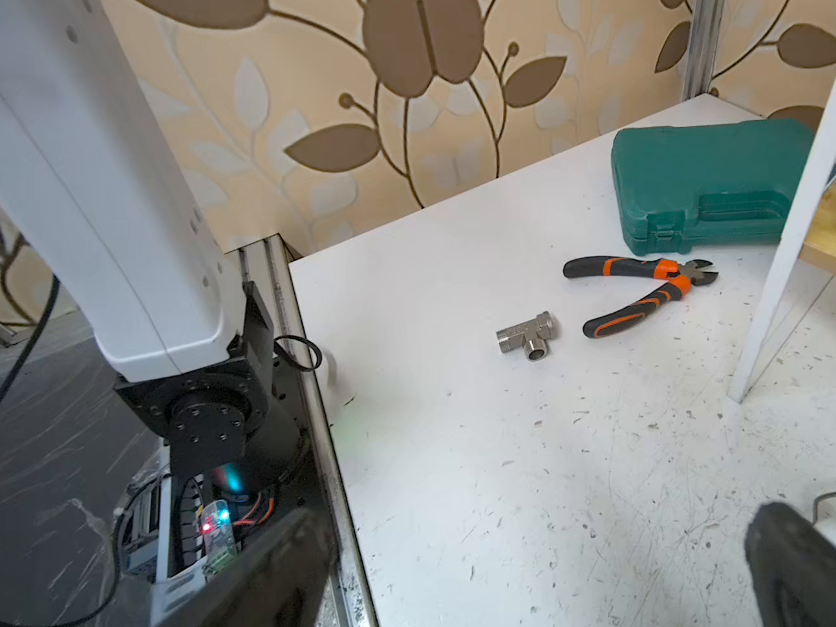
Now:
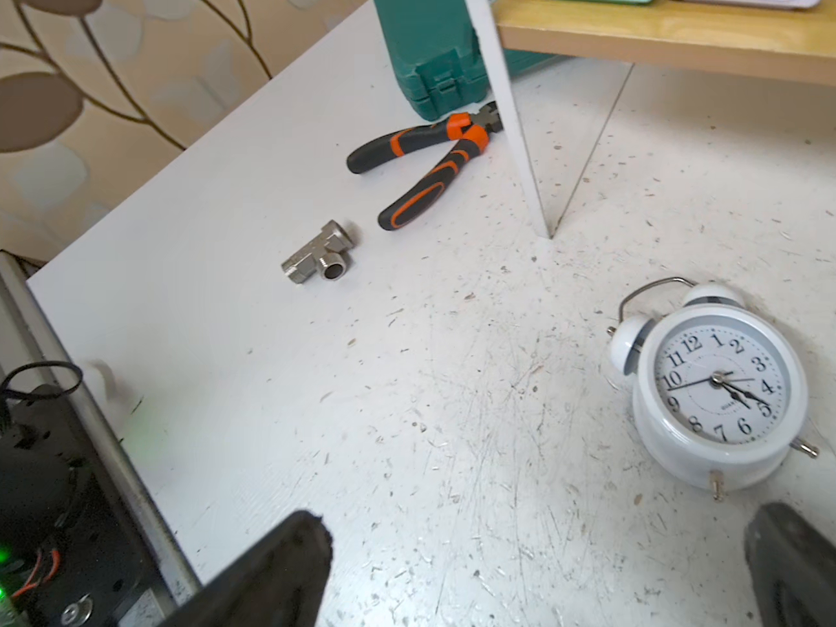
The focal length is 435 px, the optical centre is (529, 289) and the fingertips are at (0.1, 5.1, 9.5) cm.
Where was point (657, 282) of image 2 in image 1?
out of view
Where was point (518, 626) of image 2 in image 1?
out of view
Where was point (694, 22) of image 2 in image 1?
out of view
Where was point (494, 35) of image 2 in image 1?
[798, 250]
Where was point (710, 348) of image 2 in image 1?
out of view
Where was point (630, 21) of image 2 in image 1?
out of view
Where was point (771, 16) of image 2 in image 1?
out of view
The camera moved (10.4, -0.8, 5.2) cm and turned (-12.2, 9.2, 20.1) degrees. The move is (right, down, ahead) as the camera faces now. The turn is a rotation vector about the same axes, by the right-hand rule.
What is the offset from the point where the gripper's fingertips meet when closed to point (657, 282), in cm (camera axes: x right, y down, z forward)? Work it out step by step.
Same point in image 1: out of view, so can't triangulate
Estimated depth: about 28.4 cm
Right of the camera = (x - centre x) * depth / focal length = (657 - 529) * 28.4 / 435 = 8.4 cm
Down from the camera = (y - centre y) * depth / focal length = (282 - 289) * 28.4 / 435 = -0.5 cm
Offset = (right, down, depth) - fingertips = (8.4, -0.5, 28.4) - (0.1, 5.1, 9.5) = (8.3, -5.6, 18.9) cm
Between the fingers? no
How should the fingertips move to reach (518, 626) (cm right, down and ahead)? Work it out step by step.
Same point in image 1: out of view, so can't triangulate
Estimated depth: about 22.6 cm
Right of the camera: about -0.6 cm
Down from the camera: about 16.4 cm
Offset = (right, down, depth) - fingertips = (-0.6, 16.4, 22.6) - (0.1, 5.1, 9.5) = (-0.7, 11.3, 13.1) cm
Between the fingers? no
